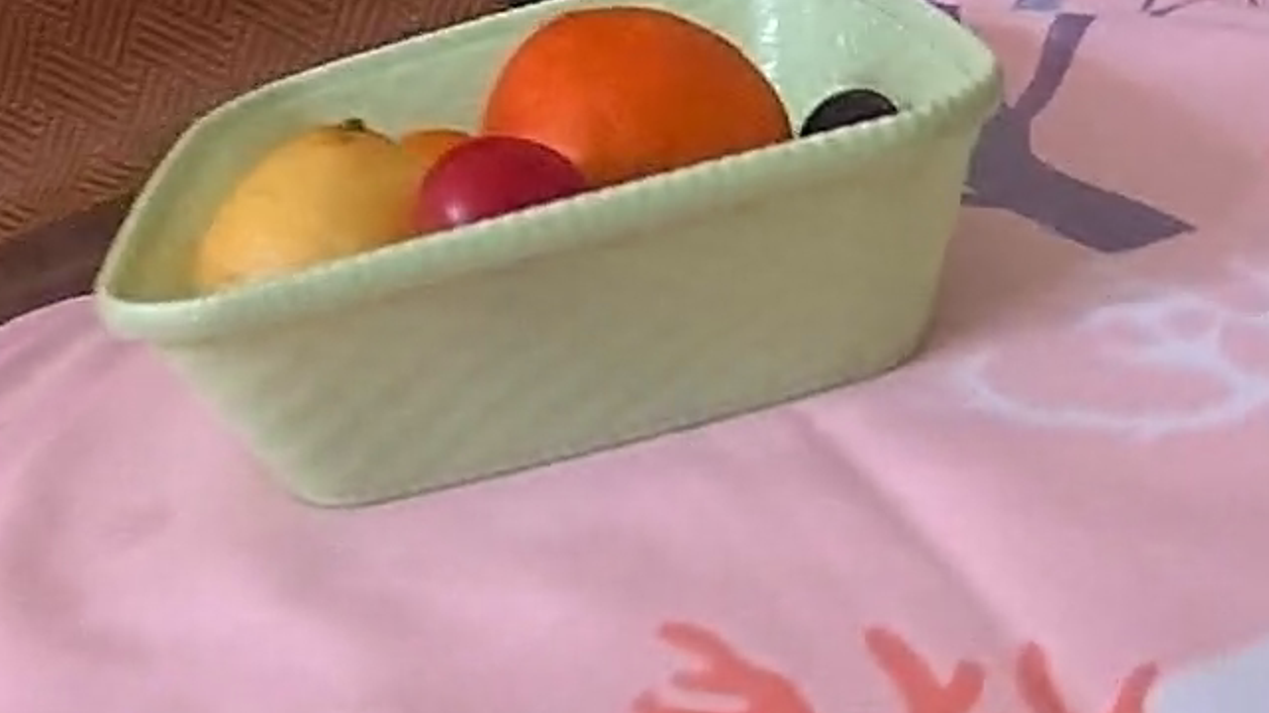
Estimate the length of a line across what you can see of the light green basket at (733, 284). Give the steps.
Real size ≈ 14.7 cm
Opposite edges: (145, 343), (989, 114)
Size in the image = √((989 - 145)² + (343 - 114)²) = 875 px
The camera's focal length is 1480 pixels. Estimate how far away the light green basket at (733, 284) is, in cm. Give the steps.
Distance from the camera = focal length · real size / size in the image = 1480 · 14.7 / 875 = 24.9 cm
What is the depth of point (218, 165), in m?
0.356
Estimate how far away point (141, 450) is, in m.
0.327
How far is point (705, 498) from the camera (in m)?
0.245
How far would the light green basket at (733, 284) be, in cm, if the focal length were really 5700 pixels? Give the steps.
Distance from the camera = focal length · real size / size in the image = 5700 · 14.7 / 875 = 95.8 cm
